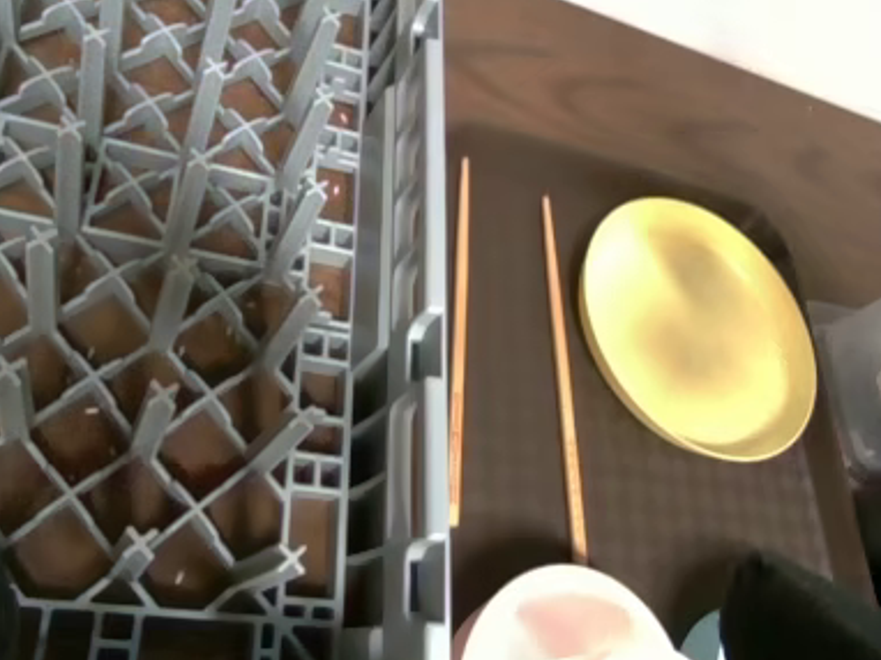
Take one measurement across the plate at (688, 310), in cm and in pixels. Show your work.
Physical size ≈ 18.5 cm
Opposite edges: (630, 201), (759, 459)
Size in the image = √((759 − 630)² + (459 − 201)²) = 288 px
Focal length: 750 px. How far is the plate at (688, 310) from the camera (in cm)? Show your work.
Depth = focal length × physical size / size in the image = 750 × 18.5 / 288 = 48.2 cm
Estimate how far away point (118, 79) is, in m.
0.406
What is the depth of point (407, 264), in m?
0.352
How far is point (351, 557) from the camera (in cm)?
34.2
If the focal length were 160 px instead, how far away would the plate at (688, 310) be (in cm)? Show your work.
Depth = focal length × physical size / size in the image = 160 × 18.5 / 288 = 10.3 cm
